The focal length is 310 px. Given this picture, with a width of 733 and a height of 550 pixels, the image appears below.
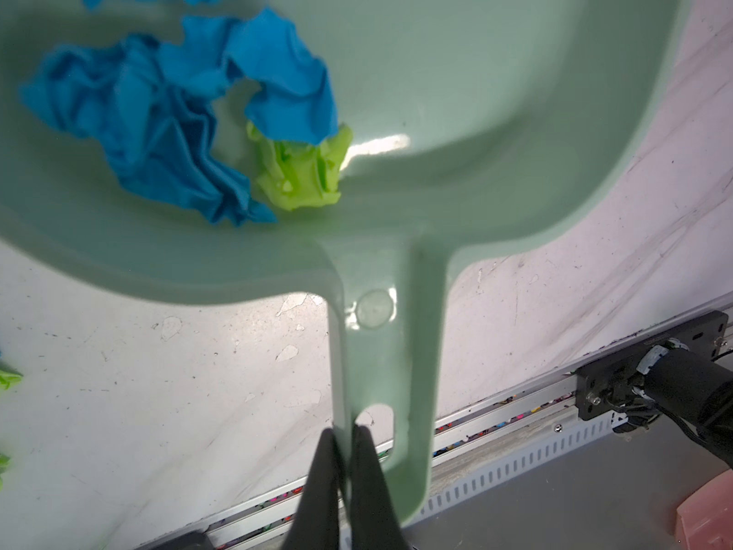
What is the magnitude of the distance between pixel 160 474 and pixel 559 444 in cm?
42.7

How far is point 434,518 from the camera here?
0.37 meters

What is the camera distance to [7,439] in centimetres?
19.8

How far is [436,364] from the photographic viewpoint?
81mm

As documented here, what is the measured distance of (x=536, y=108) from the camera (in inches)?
3.70

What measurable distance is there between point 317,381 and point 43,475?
0.21 metres

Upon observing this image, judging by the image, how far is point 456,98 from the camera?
0.302ft

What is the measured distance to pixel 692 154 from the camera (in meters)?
0.30

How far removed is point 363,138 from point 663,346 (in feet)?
1.47

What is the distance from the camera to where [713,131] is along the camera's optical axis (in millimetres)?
296

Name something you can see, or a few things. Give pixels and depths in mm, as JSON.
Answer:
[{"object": "pale green dustpan", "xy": [439, 119], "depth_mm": 93}]

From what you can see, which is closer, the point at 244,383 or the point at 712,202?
the point at 244,383

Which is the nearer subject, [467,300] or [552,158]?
[552,158]

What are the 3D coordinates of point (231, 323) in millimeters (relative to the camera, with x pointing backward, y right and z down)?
(-219, -98, 32)

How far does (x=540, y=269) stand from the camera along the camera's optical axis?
0.949 ft

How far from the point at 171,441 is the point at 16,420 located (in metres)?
0.10

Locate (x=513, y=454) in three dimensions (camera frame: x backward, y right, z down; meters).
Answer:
(-0.372, 0.169, 0.194)

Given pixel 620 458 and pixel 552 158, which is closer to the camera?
pixel 552 158
